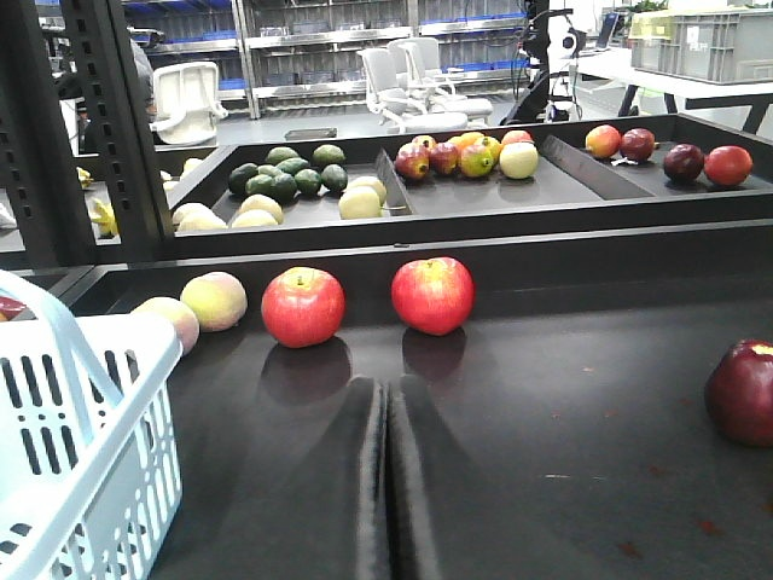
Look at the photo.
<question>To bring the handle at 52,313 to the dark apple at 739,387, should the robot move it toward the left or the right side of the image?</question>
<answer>Right</answer>
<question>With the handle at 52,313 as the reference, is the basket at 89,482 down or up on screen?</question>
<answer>Down</answer>
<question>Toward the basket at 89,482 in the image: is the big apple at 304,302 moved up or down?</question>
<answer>Down</answer>
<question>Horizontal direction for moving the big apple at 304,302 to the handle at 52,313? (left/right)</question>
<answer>Left</answer>
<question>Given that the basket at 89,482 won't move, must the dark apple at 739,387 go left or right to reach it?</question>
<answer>Left</answer>
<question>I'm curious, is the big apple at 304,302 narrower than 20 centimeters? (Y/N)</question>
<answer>Y</answer>
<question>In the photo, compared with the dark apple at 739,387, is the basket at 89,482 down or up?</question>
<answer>Down</answer>
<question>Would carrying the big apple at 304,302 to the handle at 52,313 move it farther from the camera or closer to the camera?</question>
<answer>Closer</answer>
